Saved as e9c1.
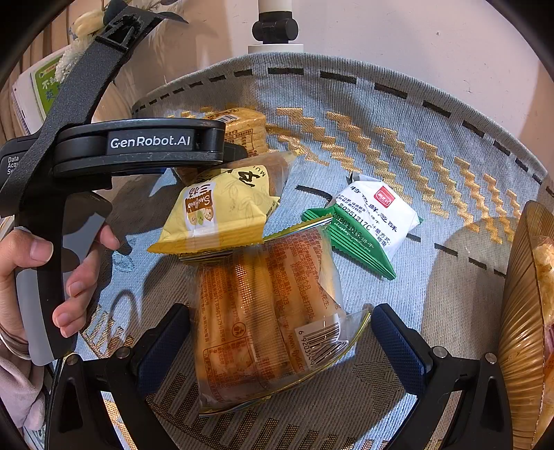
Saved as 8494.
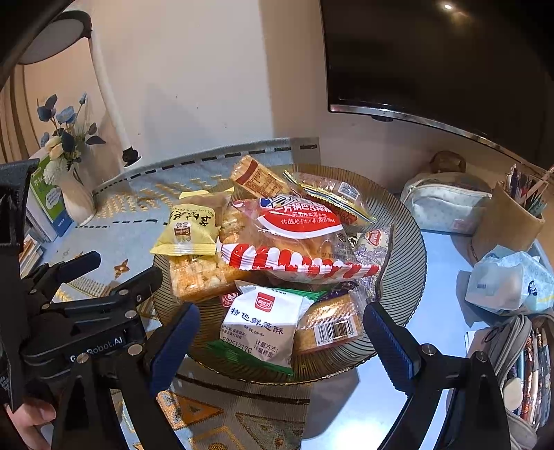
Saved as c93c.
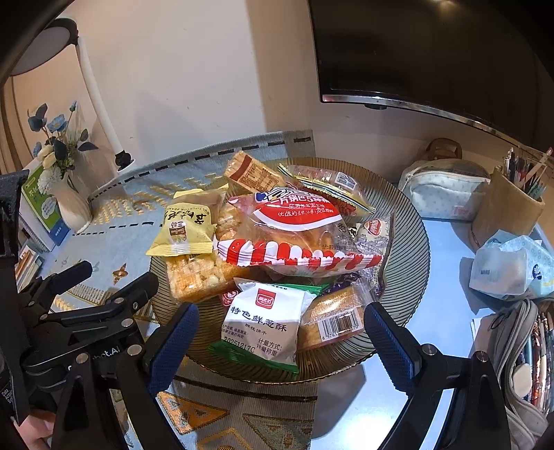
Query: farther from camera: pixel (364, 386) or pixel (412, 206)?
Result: pixel (412, 206)
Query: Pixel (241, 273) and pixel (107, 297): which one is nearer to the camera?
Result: pixel (241, 273)
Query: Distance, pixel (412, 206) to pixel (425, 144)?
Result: 0.211 m
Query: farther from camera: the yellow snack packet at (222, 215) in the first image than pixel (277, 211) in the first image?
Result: no
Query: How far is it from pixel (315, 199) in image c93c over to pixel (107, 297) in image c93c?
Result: 0.329 m
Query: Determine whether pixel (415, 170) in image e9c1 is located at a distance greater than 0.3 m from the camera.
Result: no
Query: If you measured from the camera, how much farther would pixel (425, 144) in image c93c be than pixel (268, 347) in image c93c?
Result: 0.150 m
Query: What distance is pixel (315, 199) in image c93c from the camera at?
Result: 0.152 m
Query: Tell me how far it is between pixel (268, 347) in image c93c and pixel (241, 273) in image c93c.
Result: 0.065 m
